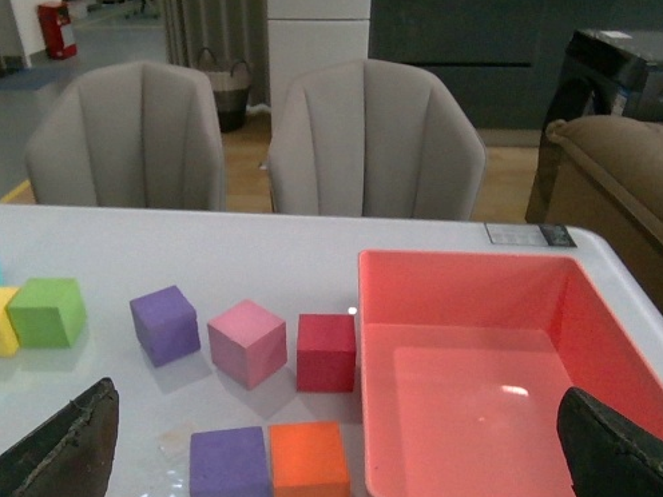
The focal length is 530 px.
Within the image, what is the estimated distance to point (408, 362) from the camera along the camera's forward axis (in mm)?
605

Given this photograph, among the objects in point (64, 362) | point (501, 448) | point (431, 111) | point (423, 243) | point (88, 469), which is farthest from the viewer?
point (431, 111)

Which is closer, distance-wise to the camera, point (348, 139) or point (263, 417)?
point (263, 417)

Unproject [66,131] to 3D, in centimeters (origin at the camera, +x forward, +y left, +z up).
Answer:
(119.0, 60.6, 26.8)

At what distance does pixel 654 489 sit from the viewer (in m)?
0.077

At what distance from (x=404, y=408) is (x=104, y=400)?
490 millimetres

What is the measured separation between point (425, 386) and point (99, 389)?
0.519 metres

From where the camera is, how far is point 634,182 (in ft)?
4.253

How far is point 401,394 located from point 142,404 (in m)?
0.275

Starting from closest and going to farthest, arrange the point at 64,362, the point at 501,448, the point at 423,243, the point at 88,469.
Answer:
the point at 88,469
the point at 501,448
the point at 64,362
the point at 423,243

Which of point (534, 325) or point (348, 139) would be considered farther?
point (348, 139)

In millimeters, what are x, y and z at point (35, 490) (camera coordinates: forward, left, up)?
(67, 40, -33)

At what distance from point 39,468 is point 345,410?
1.637ft

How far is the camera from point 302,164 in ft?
3.765

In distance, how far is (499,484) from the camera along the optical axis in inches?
18.47

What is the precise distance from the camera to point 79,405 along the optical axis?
84mm

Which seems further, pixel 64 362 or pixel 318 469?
pixel 64 362

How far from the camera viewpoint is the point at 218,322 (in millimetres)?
566

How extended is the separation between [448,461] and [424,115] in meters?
0.849

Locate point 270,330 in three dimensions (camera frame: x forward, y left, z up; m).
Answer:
(0.558, 0.065, -0.087)

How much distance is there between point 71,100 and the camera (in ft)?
3.921

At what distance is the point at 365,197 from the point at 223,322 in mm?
731

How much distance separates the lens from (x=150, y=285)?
28.82 inches
